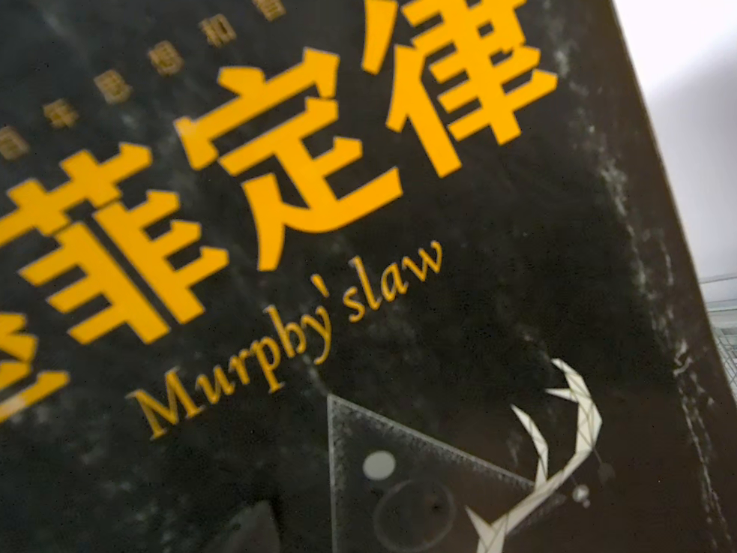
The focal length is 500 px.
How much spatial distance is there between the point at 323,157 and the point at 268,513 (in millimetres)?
63

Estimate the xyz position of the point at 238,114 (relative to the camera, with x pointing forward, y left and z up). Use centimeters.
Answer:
(9.6, 2.1, 2.7)

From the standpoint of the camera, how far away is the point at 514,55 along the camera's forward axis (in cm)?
9.3

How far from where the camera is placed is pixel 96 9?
0.092 meters

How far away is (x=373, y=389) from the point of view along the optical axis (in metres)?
0.111

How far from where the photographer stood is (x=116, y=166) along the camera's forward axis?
98mm

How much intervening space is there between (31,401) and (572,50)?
115mm

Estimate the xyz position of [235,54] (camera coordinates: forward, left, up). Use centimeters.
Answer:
(9.4, 2.1, 3.6)

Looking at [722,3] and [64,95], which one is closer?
[64,95]

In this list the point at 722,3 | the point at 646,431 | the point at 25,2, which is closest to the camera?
the point at 25,2

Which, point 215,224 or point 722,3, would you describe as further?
point 722,3

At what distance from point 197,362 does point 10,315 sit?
2.8 centimetres

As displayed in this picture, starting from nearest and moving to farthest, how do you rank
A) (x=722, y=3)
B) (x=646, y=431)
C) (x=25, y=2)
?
(x=25, y=2), (x=646, y=431), (x=722, y=3)

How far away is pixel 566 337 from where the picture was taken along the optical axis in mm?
108

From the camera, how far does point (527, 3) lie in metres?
0.090

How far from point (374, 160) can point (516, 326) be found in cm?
4.5

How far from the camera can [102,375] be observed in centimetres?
10.8

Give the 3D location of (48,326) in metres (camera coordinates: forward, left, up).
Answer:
(0.105, 0.051, -0.007)

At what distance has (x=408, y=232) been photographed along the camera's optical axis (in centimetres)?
10.3

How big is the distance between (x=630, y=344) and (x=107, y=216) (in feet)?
0.348

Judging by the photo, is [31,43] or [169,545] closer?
[31,43]

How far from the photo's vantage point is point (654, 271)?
10.4 centimetres
